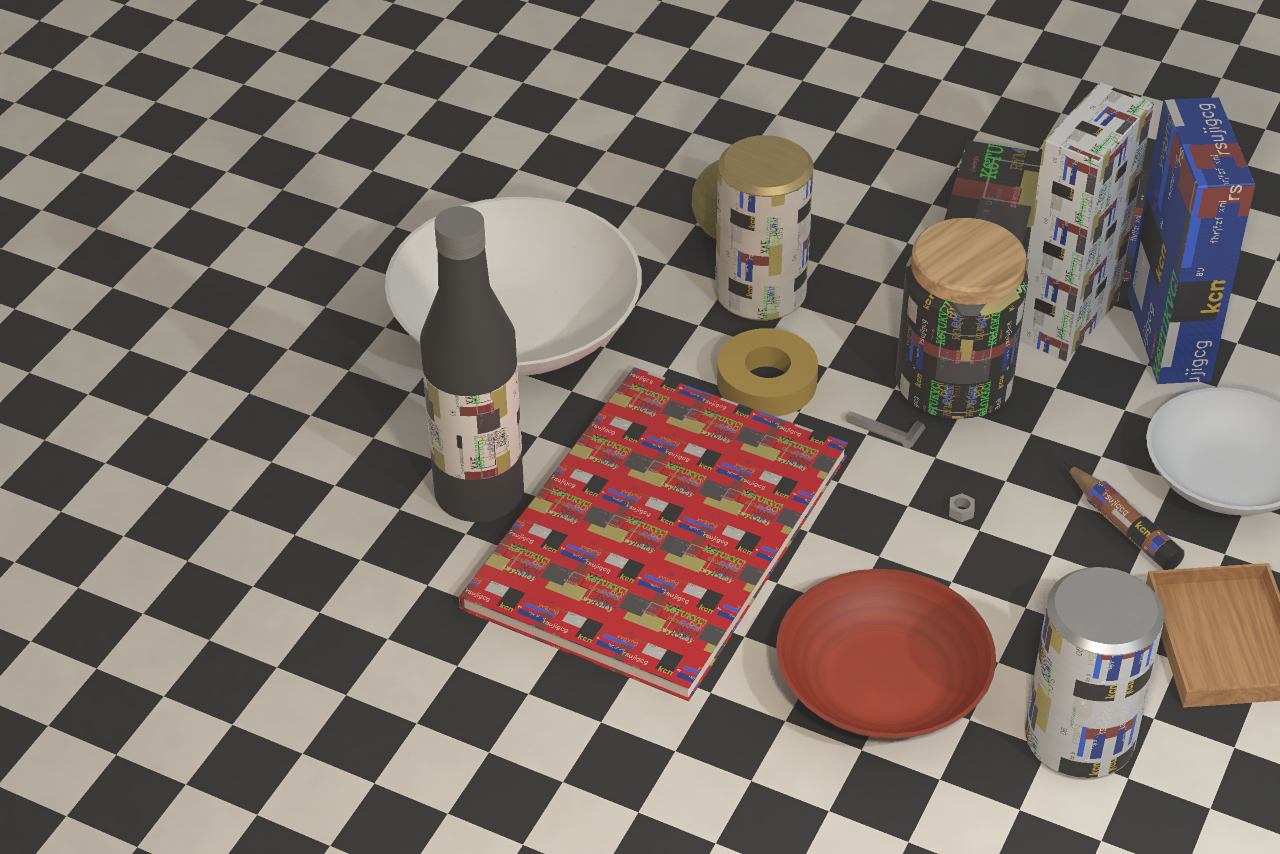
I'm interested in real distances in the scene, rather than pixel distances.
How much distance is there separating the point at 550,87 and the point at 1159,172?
1.713 ft

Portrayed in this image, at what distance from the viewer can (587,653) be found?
4.871 feet

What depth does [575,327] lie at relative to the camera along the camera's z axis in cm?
170.0

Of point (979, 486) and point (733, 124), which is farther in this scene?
point (733, 124)

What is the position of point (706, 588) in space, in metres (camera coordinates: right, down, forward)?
(0.042, 0.102, 1.511)

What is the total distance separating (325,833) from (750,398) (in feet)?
1.429

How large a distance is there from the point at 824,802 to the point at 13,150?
86.4cm

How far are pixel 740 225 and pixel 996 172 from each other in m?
0.266

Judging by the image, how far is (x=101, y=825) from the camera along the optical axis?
1.399 m

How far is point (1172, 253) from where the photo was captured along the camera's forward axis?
5.262 feet

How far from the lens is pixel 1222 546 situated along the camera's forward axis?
155.3cm

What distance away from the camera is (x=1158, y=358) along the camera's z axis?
1654 mm

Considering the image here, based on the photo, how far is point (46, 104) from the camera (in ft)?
6.225

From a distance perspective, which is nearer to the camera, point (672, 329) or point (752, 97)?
point (672, 329)

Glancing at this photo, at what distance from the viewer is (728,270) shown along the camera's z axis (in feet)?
5.535

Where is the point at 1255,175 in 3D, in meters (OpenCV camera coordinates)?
(0.471, -0.193, 1.826)

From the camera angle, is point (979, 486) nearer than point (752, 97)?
Yes
